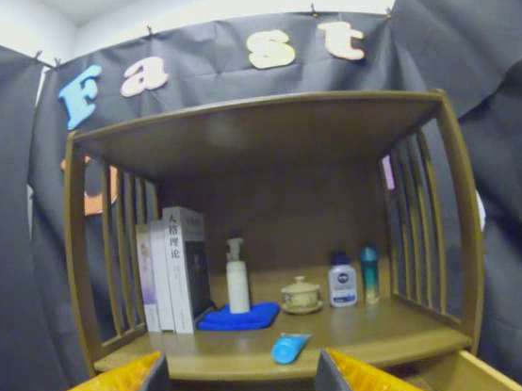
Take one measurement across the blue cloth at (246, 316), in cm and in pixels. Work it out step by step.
True size ~ 14.7 cm
Opposite edges: (200, 320), (276, 314)
Size in pixels = sqrt((276 - 200)**2 + (320 - 314)**2) = 76 px
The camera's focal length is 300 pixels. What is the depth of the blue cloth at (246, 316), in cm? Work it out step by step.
Distance from the camera = focal length * true size / size in pixels = 300 * 14.7 / 76 = 58.0 cm
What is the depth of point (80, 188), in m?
0.389
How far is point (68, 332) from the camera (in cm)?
104.7
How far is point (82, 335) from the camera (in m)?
0.350
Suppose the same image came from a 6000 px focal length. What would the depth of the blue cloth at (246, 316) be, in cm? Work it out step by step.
Distance from the camera = focal length * true size / size in pixels = 6000 * 14.7 / 76 = 1160.5 cm
